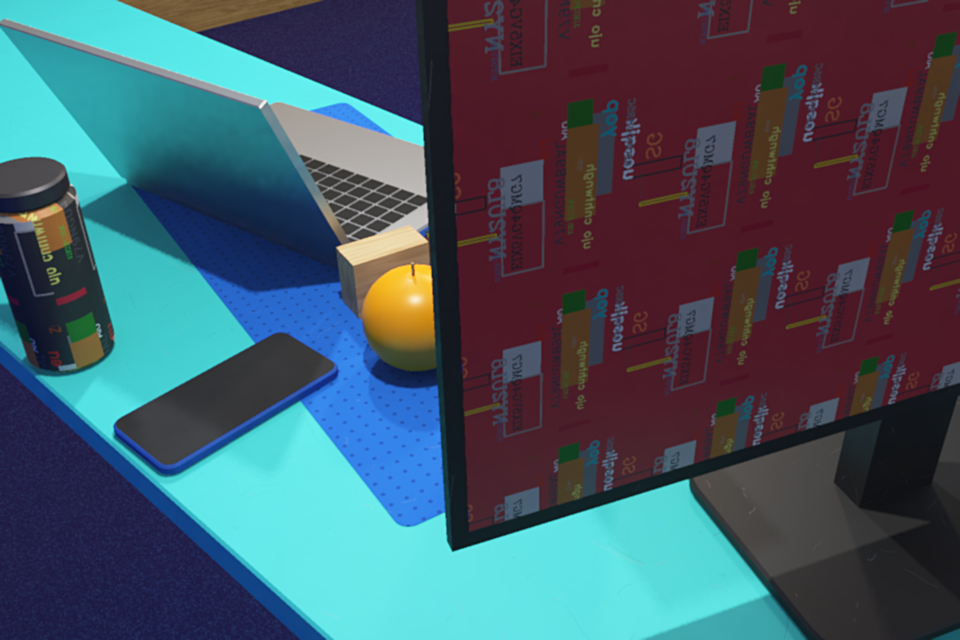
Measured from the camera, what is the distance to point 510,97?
39.2 centimetres

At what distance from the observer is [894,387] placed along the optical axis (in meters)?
0.575

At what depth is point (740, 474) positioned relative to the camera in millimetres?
671

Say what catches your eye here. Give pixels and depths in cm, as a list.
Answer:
- phone [224,402]: 74.5 cm

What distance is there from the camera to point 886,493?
0.647 metres

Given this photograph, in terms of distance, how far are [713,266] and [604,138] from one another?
9.5cm

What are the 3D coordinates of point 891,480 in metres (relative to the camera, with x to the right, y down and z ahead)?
(0.251, 0.098, 0.641)

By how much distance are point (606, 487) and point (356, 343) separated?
33.2cm

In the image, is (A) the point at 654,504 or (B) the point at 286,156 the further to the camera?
(B) the point at 286,156

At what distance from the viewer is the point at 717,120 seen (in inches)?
17.05

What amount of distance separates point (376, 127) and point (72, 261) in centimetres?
46.2

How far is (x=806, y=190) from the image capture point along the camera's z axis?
47.3 cm

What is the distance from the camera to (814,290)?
0.510 metres

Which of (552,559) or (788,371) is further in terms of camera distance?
(552,559)

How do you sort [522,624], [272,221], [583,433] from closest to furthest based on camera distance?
[583,433], [522,624], [272,221]

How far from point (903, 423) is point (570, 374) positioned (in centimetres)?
24.9

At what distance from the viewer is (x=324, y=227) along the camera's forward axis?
84.2 centimetres

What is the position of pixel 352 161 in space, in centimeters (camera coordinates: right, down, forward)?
(-12.7, -15.8, 104.7)
